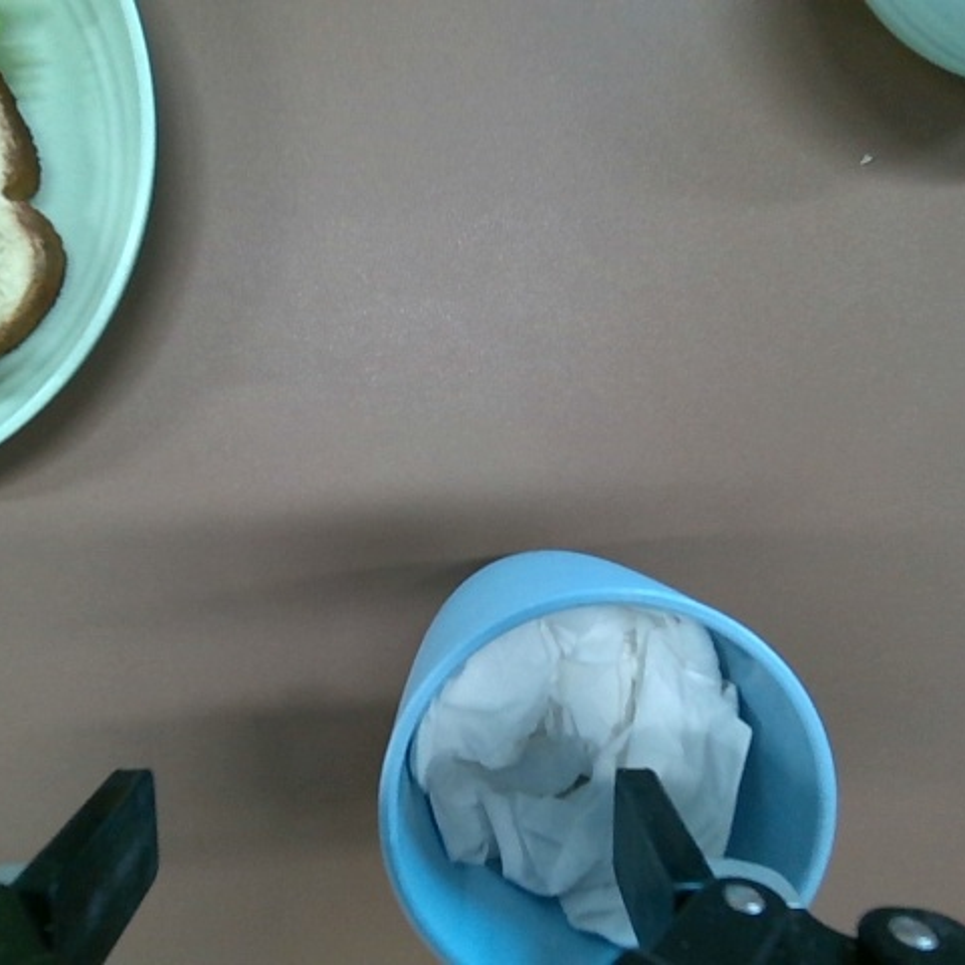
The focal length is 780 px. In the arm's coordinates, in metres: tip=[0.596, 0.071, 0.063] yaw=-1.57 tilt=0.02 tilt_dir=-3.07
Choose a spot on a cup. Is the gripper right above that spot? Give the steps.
Cup: pixel (467, 913)
Where the gripper would land: (387, 785)
Offset right in the image ≈ 0.016 m
Offset up in the image ≈ -0.019 m
Image right, in the arm's axes = (cos(yaw), sin(yaw)) = (cos(-1.57), sin(-1.57)) = (0.001, -1.000)
Image up, in the arm's axes = (-sin(yaw), cos(yaw)) = (1.000, 0.001)
Move = offset right × image right + offset up × image up = 0.016 × (0.001, -1.000) + (-0.019) × (1.000, 0.001) = (-0.019, -0.016) m
Target = tip + move = (0.596, 0.071) + (-0.019, -0.016) = (0.577, 0.055) m
Length of the move = √((-0.019)² + (-0.016)²) = 0.025 m
Lined up (within 0.02 m)? 0.025 ≥ 0.02, so no
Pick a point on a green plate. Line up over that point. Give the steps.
Green plate: pixel (71, 55)
Where the gripper would land: (387, 785)
Offset right in the image ≈ -0.087 m
Offset up in the image ≈ 0.178 m
Image right, in the arm's axes = (cos(yaw), sin(yaw)) = (cos(-1.57), sin(-1.57)) = (0.001, -1.000)
Image up, in the arm's axes = (-sin(yaw), cos(yaw)) = (1.000, 0.001)
Move = offset right × image right + offset up × image up = -0.087 × (0.001, -1.000) + 0.178 × (1.000, 0.001) = (0.178, 0.087) m
Target = tip + move = (0.596, 0.071) + (0.178, 0.087) = (0.774, 0.158) m
Length of the move = √(0.178² + 0.087²) = 0.198 m
Lined up to begin with (within 0.02 m)? 0.198 ≥ 0.02, so no
